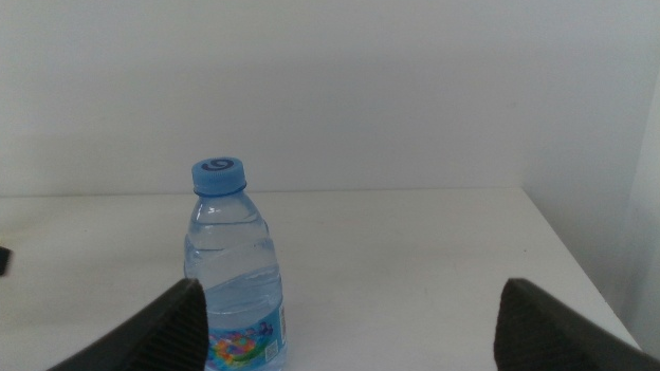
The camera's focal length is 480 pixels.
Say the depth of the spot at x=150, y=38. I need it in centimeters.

58.7 centimeters

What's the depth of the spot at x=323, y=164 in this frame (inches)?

25.6 inches

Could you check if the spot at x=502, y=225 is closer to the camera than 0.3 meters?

No

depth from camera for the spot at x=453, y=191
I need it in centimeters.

64.8 centimeters

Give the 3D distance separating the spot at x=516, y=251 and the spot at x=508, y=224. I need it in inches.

2.4 inches

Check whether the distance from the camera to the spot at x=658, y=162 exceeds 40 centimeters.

Yes

